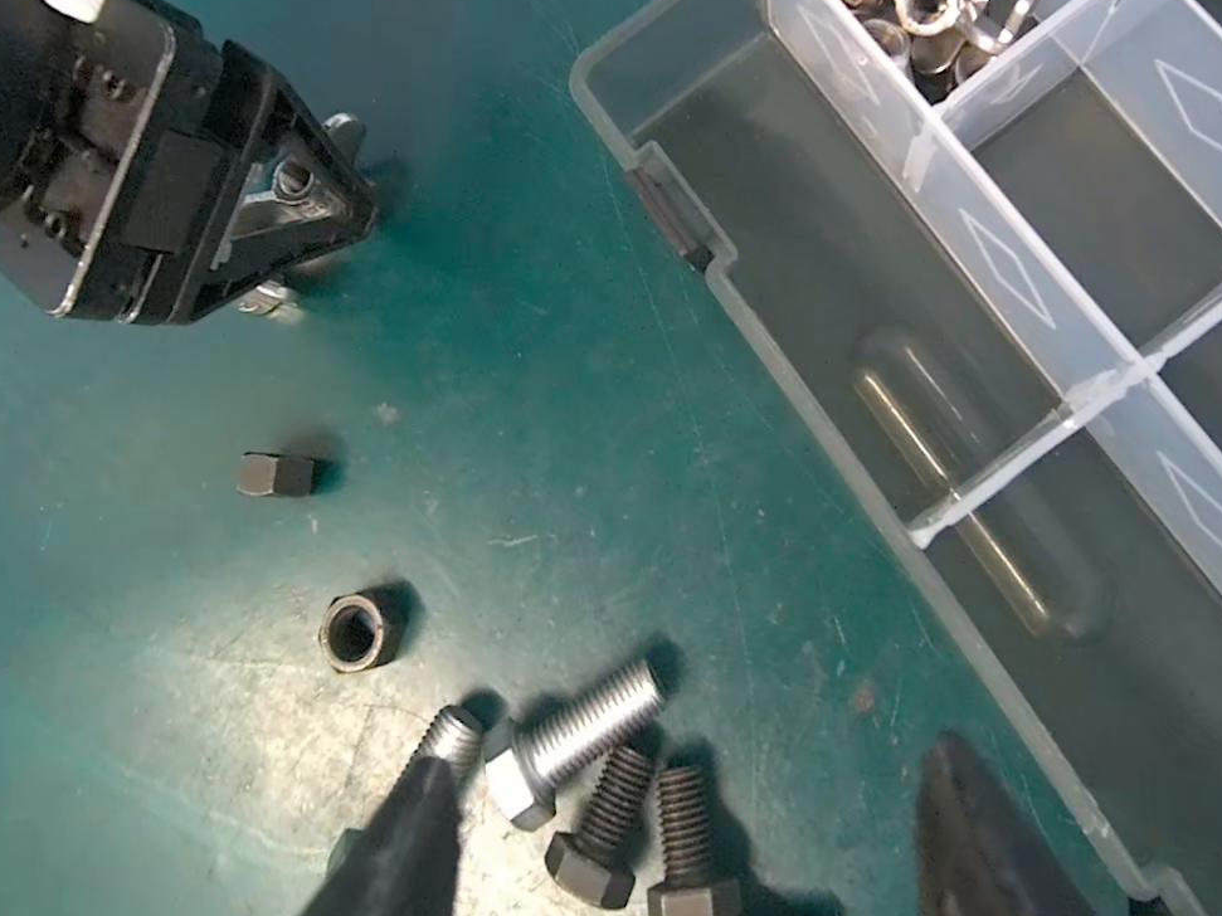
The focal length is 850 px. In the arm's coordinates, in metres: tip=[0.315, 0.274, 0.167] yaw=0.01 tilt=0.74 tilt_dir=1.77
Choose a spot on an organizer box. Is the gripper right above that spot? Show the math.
Organizer box: pixel (767, 195)
Where the gripper would land: (740, 685)
Offset right in the image ~ 0.010 m
Offset up in the image ~ 0.137 m
Image right, in the arm's axes = (cos(yaw), sin(yaw)) = (cos(0.01), sin(0.01)) = (1.000, 0.010)
Image up, in the arm's axes = (-sin(yaw), cos(yaw)) = (-0.010, 1.000)
Move = offset right * image right + offset up * image up = 0.010 * (1.000, 0.010) + 0.137 * (-0.010, 1.000) = (0.009, 0.137) m
New position = tip + move = (0.315, 0.274) + (0.009, 0.137) = (0.324, 0.411) m
Length of the move = sqrt(0.009**2 + 0.137**2) = 0.137 m
Lined up (within 0.02 m)? 0.137 >= 0.02, so no
